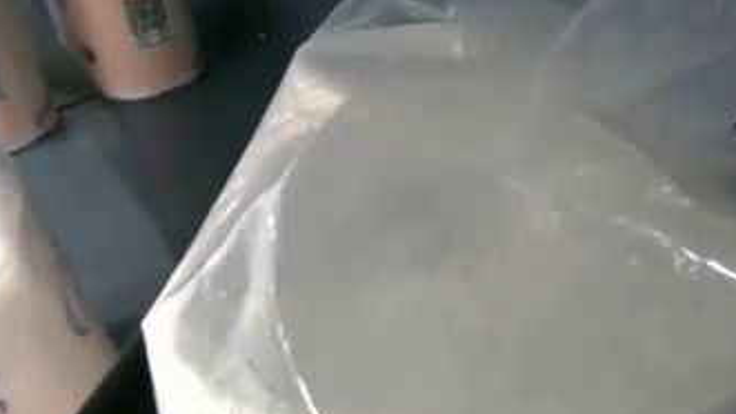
* **how much farther the spot at pixel (x=87, y=99) is than the spot at pixel (x=3, y=395) (cm):** 36.3
* **farther target (the spot at pixel (x=92, y=132), the spot at pixel (x=18, y=283)):** spot at pixel (x=92, y=132)
* **distance the spot at pixel (x=76, y=21) to the spot at pixel (x=205, y=145) (cm):** 12.5
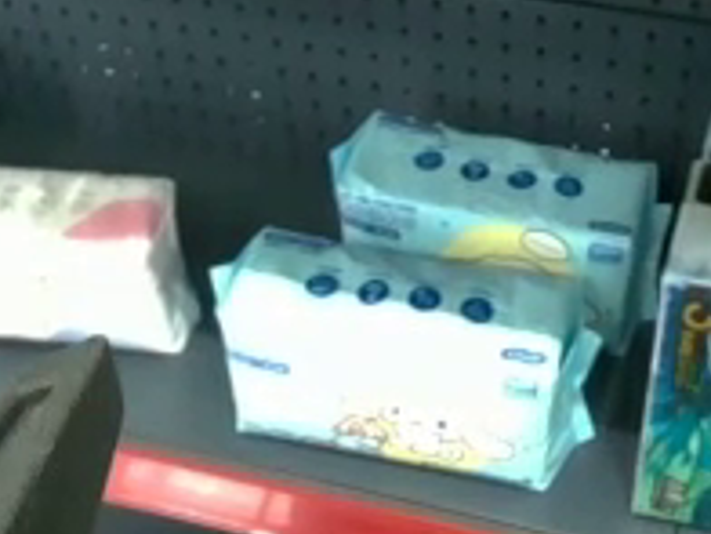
* **farther target (the spot at pixel (x=74, y=227), the spot at pixel (x=56, y=34)):** spot at pixel (x=56, y=34)
* **distance the spot at pixel (x=96, y=114) to the spot at pixel (x=578, y=314) (cm):** 42.5
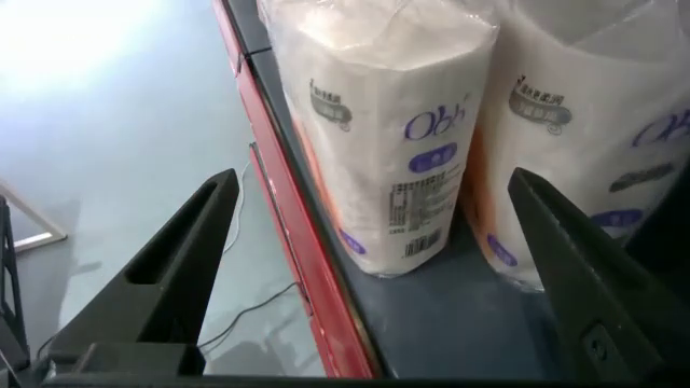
* **farther target (the spot at pixel (x=112, y=78), the spot at pixel (x=179, y=238)):** spot at pixel (x=112, y=78)
* **distance the spot at pixel (x=179, y=238) to the spot at pixel (x=319, y=247) (cm):** 15.7
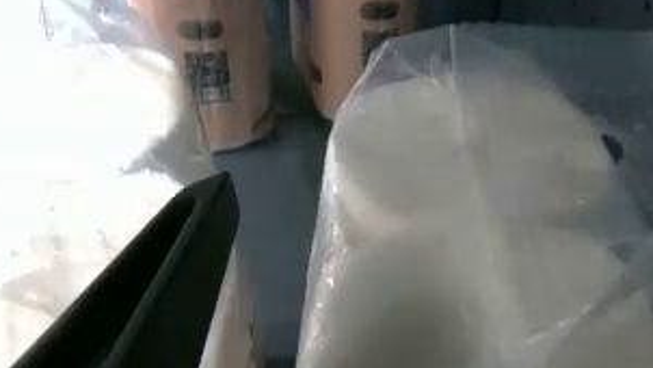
* **farther target (the spot at pixel (x=308, y=137), the spot at pixel (x=22, y=16)):** spot at pixel (x=308, y=137)
* **distance the spot at pixel (x=68, y=347) to the spot at pixel (x=171, y=234) (cm):** 2.4
